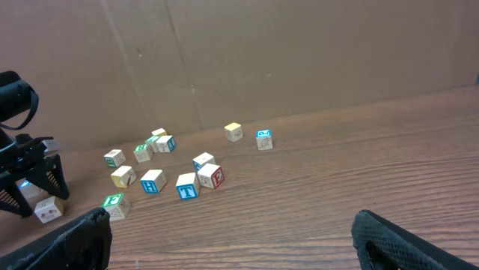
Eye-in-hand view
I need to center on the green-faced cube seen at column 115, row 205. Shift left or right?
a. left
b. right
a. left
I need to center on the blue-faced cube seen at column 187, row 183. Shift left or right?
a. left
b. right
a. left
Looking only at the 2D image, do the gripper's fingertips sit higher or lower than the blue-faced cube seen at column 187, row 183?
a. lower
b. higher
a. lower
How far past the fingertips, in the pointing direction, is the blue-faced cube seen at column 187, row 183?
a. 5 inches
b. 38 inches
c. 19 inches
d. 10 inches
d. 10 inches
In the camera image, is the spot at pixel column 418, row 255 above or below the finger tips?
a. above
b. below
b. below
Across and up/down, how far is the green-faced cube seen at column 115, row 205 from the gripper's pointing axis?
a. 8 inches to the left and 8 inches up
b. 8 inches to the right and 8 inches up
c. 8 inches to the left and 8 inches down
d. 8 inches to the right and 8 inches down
c. 8 inches to the left and 8 inches down
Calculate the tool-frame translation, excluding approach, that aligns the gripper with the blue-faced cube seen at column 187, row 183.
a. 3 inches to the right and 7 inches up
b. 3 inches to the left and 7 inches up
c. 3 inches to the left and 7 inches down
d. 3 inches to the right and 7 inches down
c. 3 inches to the left and 7 inches down
